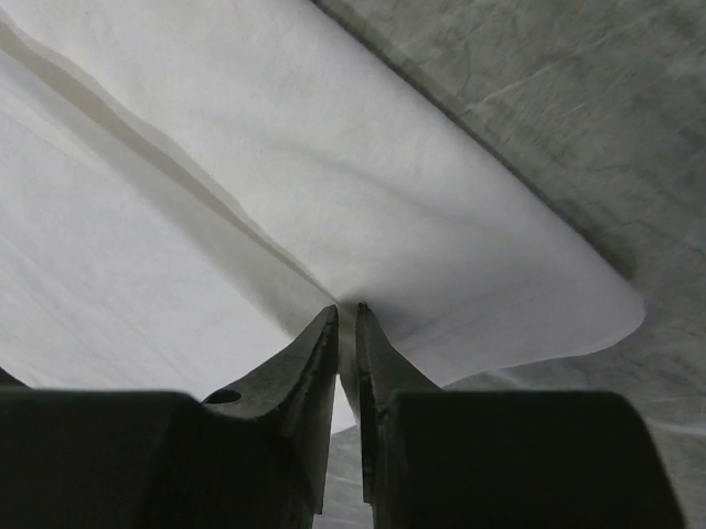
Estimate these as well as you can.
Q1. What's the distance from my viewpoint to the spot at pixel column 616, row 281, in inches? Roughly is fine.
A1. 4 inches.

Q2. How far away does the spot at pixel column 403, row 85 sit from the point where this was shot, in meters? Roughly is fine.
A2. 0.10 meters.

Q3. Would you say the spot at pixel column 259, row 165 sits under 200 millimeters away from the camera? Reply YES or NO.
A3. YES.

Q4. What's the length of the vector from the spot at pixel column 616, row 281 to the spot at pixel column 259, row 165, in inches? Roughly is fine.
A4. 4 inches.

